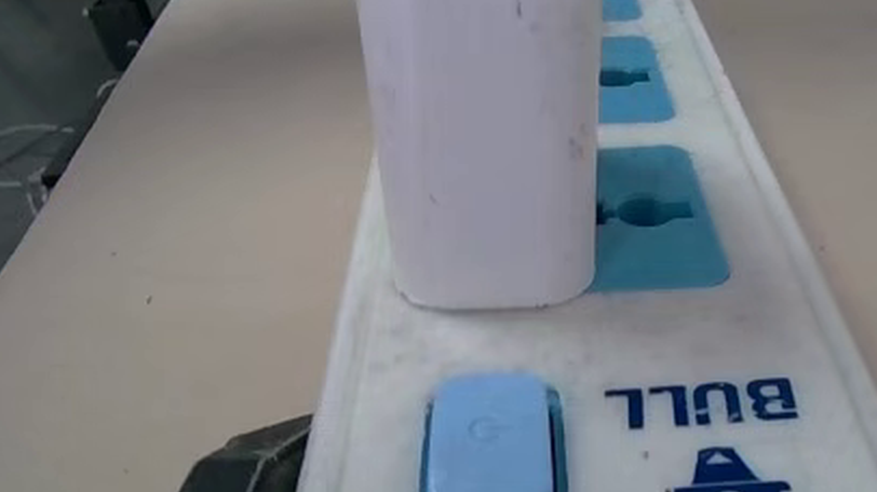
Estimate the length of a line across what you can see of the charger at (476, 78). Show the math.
True span ≈ 2.1 cm
Edge pixels: (368, 78), (599, 78)
Span in pixels = 599 - 368 = 231 px
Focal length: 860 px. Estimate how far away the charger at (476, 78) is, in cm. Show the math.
Depth = focal length · true span / span in pixels = 860 · 2.1 / 231 = 7.8 cm
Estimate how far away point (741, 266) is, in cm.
9.6
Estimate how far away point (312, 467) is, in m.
0.08
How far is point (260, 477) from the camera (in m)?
0.07
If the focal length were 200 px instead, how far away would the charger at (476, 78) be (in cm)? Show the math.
Depth = focal length · true span / span in pixels = 200 · 2.1 / 231 = 1.8 cm
